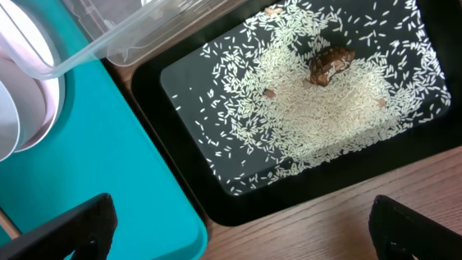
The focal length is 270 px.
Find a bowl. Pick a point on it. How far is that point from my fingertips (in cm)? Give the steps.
Where the fingertips would meet: pixel (241, 209), depth ≈ 9.5 cm
Bowl: pixel (20, 84), depth ≈ 26.9 cm
Forward = object depth − fingertip depth = 26.9 − 9.5 = 17.4 cm
Right of the fingertips ≈ -22.6 cm
Down from the fingertips ≈ -6.2 cm
Straight-line distance = √(forward² + right² + down²) = √(17.4² + (-22.6)² + (-6.2)²) = 29.2 cm
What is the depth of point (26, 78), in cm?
28.1
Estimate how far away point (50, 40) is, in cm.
27.3
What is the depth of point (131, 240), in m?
0.353
